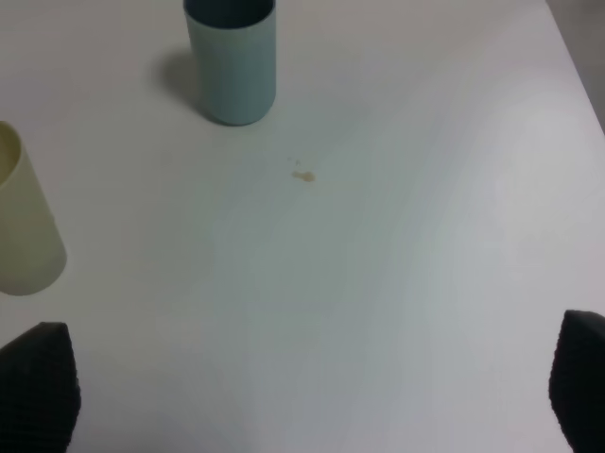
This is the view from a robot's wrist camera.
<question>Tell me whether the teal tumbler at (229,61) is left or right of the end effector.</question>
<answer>Left</answer>
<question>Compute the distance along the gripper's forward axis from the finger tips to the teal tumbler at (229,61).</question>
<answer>~349 mm</answer>
